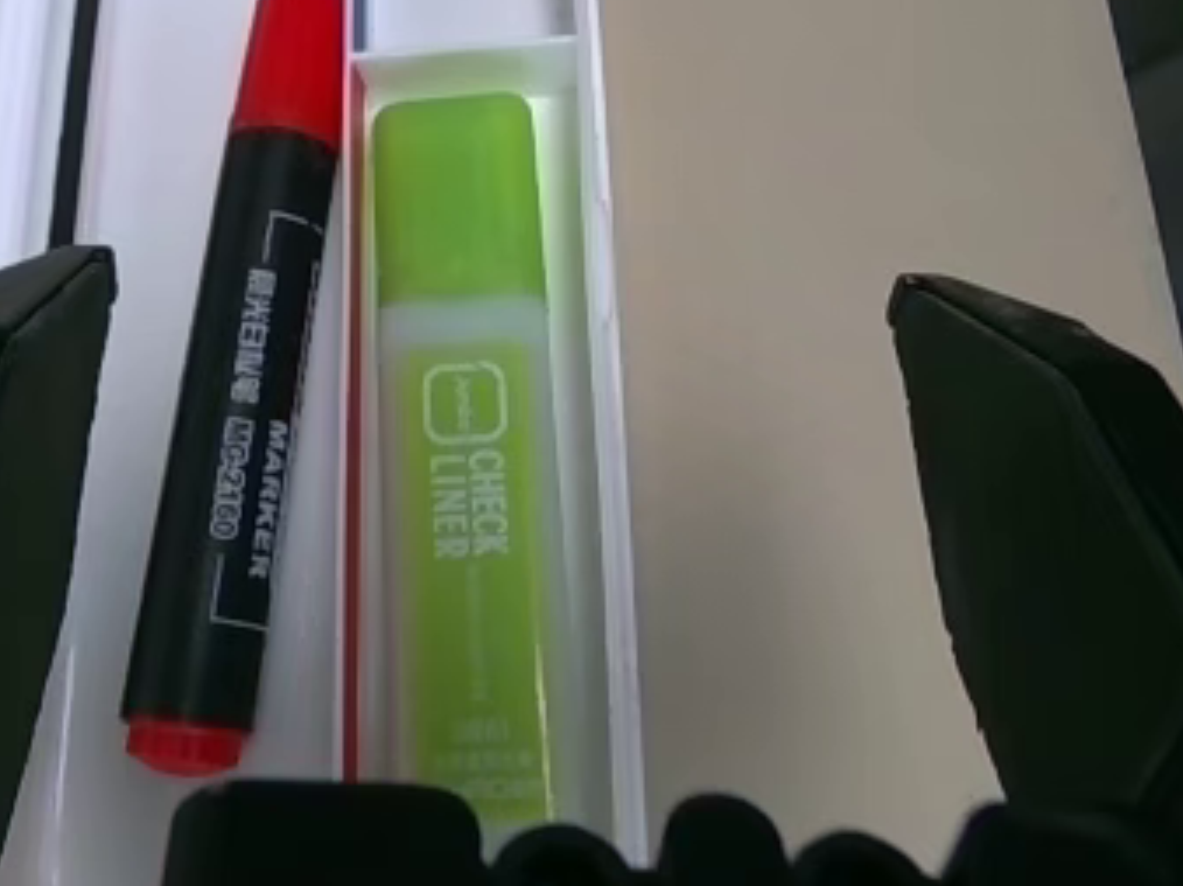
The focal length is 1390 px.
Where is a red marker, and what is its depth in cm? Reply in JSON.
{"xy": [232, 393], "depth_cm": 20.0}
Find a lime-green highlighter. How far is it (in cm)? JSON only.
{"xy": [474, 464], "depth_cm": 19.3}
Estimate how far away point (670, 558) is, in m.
0.197
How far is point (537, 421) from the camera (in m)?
0.198
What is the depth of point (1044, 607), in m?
0.092
